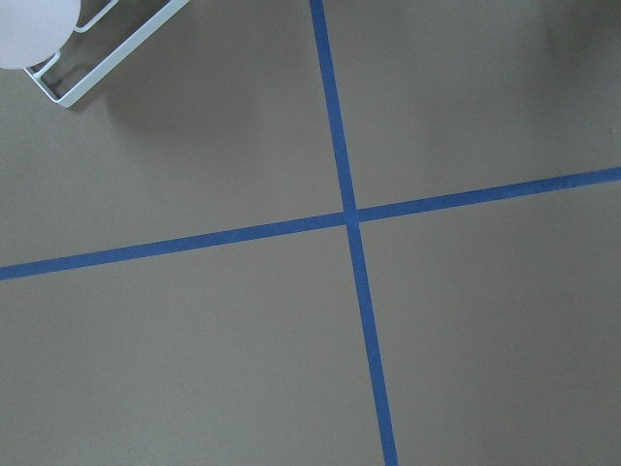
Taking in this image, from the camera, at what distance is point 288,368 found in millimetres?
344

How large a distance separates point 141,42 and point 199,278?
188 millimetres

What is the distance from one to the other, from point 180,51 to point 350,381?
28.4cm

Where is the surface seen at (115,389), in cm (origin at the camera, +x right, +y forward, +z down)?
(-15.0, 34.7, 11.9)

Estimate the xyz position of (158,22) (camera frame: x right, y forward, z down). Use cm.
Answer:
(-11.7, 34.5, -16.3)

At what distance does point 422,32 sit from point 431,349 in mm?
242

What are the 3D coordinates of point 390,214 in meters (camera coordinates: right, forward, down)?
(0.061, 0.344, -0.016)

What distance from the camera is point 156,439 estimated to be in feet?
1.134

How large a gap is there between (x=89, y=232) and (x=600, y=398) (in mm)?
409

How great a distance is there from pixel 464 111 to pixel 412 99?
40 millimetres

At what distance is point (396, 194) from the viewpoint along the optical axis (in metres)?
0.344

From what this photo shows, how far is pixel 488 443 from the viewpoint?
340mm

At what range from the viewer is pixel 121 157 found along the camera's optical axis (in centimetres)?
34.9

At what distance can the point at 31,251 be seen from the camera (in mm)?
350

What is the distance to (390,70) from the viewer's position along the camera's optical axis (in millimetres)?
345

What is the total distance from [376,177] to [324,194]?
0.042 meters

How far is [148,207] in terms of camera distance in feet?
1.141

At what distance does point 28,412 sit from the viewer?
0.348 metres
